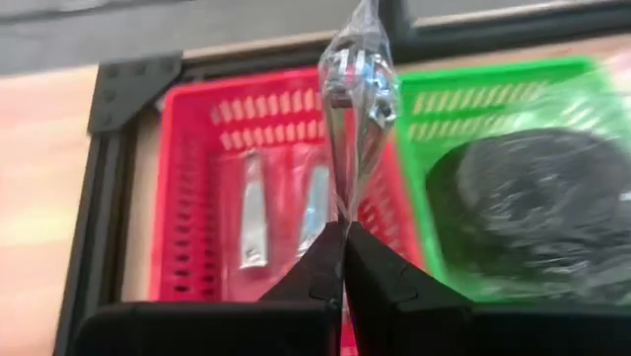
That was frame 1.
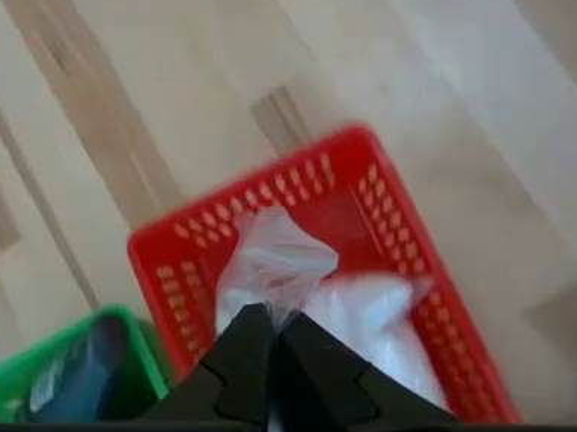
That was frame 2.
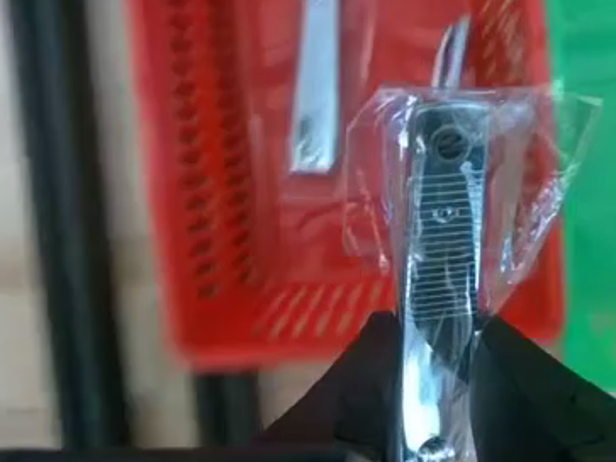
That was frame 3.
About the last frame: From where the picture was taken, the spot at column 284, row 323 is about 179 millimetres away.
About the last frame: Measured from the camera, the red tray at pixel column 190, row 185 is 182 millimetres away.
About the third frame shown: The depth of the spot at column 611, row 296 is 187 millimetres.
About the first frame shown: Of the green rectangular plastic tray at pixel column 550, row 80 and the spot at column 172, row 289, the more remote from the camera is the green rectangular plastic tray at pixel column 550, row 80.
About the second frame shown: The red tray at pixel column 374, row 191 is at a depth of 219 millimetres.
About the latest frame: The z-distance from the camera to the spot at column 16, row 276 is 243 millimetres.
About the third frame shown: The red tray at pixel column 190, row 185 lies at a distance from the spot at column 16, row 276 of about 107 millimetres.
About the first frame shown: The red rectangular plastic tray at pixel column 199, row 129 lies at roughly 190 millimetres from the camera.
